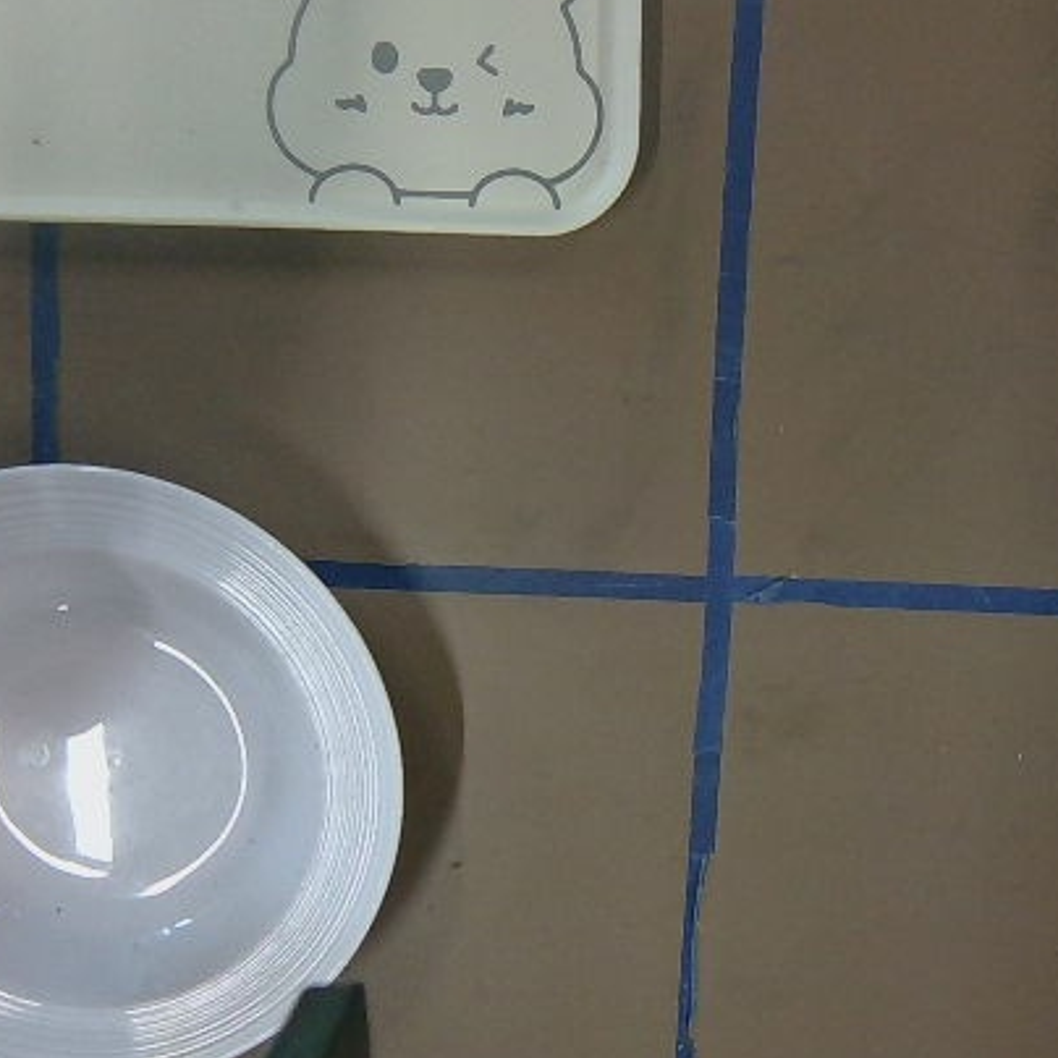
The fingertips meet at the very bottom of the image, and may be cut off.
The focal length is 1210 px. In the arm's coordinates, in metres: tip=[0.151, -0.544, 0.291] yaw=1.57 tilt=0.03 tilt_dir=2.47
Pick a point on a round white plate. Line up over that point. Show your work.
Round white plate: at (145, 847)
Going straight down, the gripper lands at: (661, 668)
Offset right in the picture ≈ -0.194 m
Offset up in the picture ≈ -0.064 m
Picture right, in the arm's axes = (cos(yaw), sin(yaw)) = (cos(1.57), sin(1.57)) = (0.001, 1.000)
Picture up, in the arm's axes = (-sin(yaw), cos(yaw)) = (-1.000, 0.001)
Move = offset right × picture right + offset up × picture up = -0.194 × (0.001, 1.000) + (-0.064) × (-1.000, 0.001) = (0.064, -0.194) m
Goal = tip + move = (0.151, -0.544) + (0.064, -0.194) = (0.215, -0.738) m
Distance to move = √(0.064² + (-0.194)²) = 0.204 m
Lined up before the move (within 0.02 m)? 0.204 ≥ 0.02, so no
